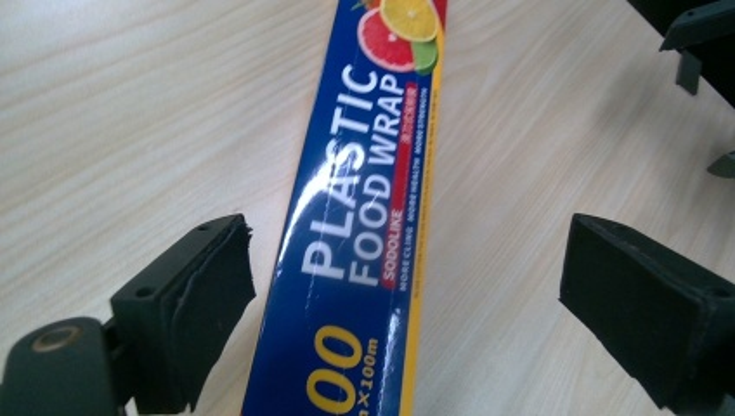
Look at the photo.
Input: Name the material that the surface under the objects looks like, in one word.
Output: Wood
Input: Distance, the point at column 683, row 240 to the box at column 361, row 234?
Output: roughly 23.6cm
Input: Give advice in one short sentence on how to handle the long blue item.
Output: Grip it gently across its narrow width near the middle so that it stays balanced and isn't crushed.
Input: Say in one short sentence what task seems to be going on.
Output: A gripper with open jaws seems to be about to pick up a box of plastic food wrap.
